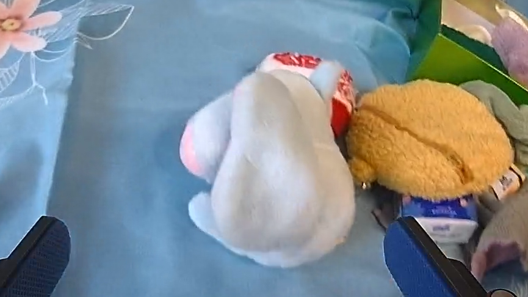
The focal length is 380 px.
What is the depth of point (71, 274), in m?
0.171
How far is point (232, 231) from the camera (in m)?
0.150
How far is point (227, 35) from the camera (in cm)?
33.4
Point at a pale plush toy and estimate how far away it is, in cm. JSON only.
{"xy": [281, 162], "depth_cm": 15.0}
